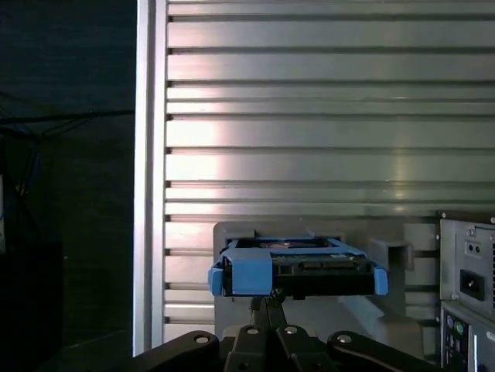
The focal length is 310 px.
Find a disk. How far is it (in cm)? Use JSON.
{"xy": [298, 268], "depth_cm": 20.2}
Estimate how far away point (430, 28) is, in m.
0.356
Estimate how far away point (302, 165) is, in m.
0.357
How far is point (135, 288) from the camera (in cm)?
35.7
